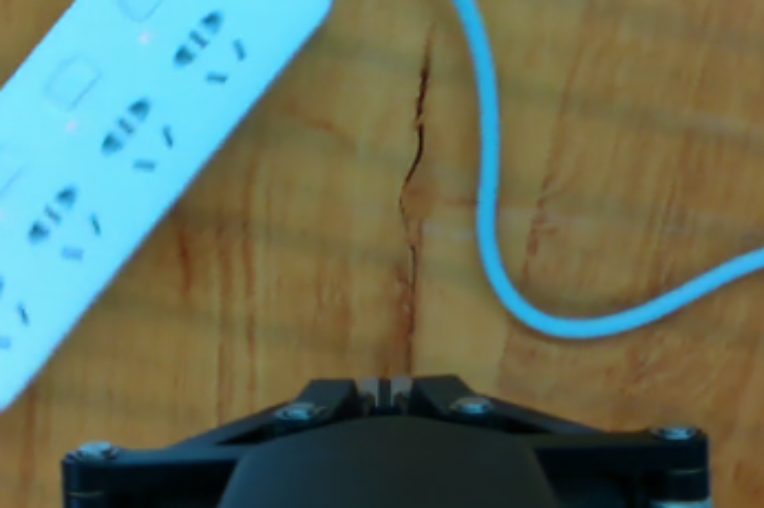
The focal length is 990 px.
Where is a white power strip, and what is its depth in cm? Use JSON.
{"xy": [58, 182], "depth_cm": 37.3}
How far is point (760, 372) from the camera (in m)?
0.424
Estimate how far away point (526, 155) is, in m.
0.413
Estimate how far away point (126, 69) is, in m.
0.372
